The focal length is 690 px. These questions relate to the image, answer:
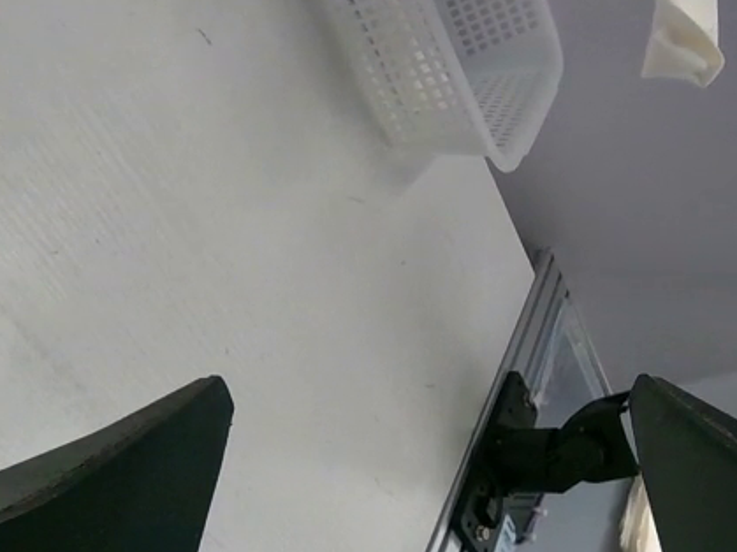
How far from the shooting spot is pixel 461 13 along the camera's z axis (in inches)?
27.72

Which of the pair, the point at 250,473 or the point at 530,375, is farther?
the point at 530,375

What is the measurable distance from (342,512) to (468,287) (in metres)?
0.280

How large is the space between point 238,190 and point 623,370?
0.665m

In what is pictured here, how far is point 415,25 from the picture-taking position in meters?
0.511

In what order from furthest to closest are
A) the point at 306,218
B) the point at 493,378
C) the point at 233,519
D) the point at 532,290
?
the point at 532,290 → the point at 493,378 → the point at 306,218 → the point at 233,519

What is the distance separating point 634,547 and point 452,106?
2.317 ft

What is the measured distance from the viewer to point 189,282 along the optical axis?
41.4cm

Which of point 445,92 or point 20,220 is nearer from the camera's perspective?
point 20,220

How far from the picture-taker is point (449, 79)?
52.1 cm

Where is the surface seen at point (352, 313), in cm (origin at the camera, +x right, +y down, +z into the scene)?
(-1.1, 2.9, 53.4)

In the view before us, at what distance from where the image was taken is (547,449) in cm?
61.7

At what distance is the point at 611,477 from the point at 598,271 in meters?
0.335

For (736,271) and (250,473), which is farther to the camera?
(736,271)

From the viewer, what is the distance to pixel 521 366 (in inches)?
29.70

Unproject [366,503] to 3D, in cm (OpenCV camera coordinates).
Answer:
(-0.1, 17.2, 51.5)

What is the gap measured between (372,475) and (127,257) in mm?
252

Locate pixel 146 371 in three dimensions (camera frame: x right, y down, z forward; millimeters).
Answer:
(-119, 52, 383)

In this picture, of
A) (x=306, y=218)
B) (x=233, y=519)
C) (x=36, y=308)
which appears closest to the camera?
(x=36, y=308)

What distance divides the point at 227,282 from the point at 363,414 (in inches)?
6.25

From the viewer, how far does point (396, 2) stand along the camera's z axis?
509mm

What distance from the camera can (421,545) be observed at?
56.5cm

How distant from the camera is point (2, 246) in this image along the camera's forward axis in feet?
1.094
